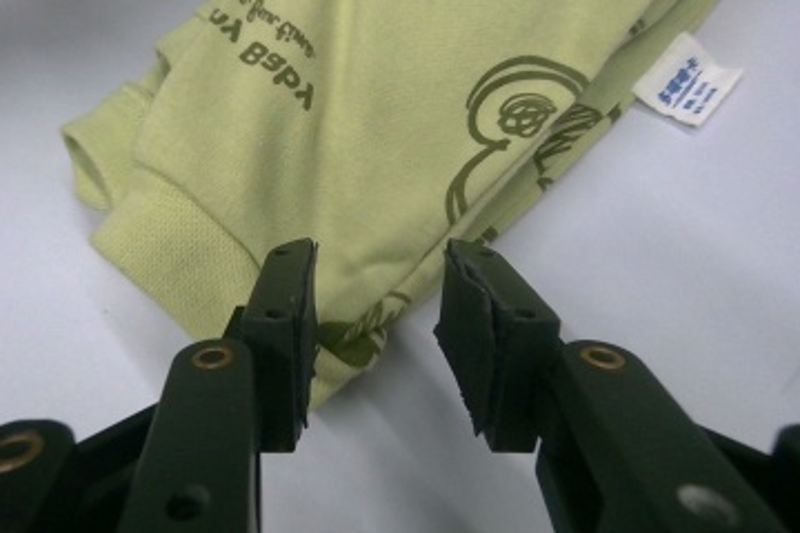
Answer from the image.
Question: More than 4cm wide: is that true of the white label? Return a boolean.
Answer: false

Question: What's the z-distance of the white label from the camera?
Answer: 13.8cm

